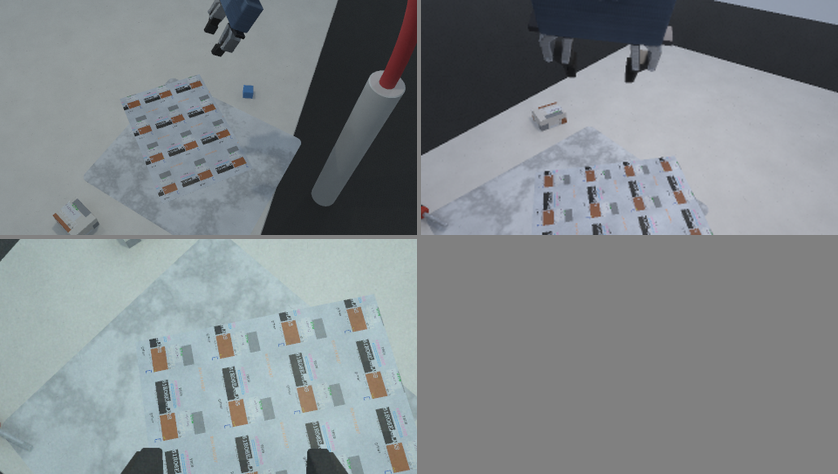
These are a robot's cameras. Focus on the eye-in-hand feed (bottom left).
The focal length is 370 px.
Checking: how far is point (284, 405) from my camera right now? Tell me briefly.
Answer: The depth of point (284, 405) is 16.6 in.
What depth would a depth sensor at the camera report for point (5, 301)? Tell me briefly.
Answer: Point (5, 301) lies at roughly 19.5 in from the camera.
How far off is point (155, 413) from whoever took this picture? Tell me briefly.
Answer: The distance between the lens and point (155, 413) is 17.2 in.
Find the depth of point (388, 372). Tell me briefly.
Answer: The distance between the lens and point (388, 372) is 16.3 in.
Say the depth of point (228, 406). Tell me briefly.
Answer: Seen from the camera, point (228, 406) lies at a depth of 16.9 in.
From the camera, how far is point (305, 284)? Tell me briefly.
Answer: From the lens, point (305, 284) is about 17.7 in away.
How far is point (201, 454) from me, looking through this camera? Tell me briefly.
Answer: Point (201, 454) sits 16.6 in from the camera.
